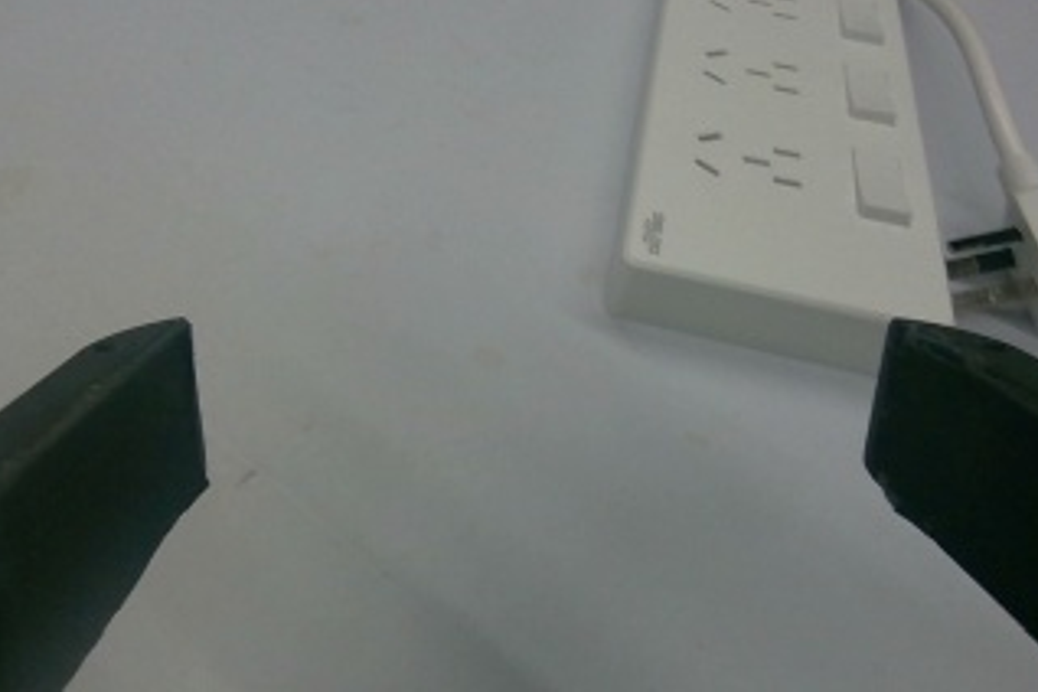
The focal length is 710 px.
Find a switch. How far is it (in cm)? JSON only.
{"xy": [882, 197], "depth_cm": 20.1}
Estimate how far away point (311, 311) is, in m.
0.203
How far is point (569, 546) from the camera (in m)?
0.166
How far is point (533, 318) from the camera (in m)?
0.205
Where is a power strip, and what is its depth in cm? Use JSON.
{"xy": [781, 252], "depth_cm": 19.1}
